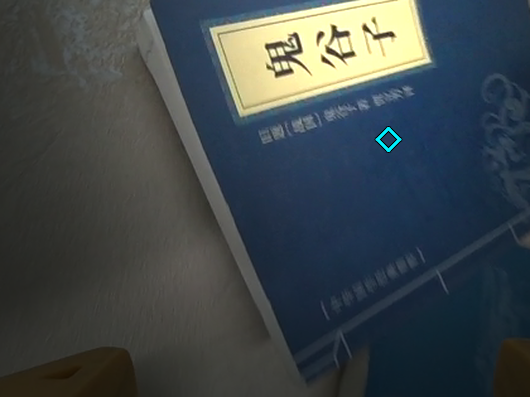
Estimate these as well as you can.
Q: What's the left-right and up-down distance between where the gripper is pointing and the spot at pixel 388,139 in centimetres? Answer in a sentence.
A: 2.7 cm to the right and 0.7 cm up should do it.
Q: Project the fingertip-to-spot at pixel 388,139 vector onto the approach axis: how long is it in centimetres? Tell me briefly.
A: It's 10.8 cm.
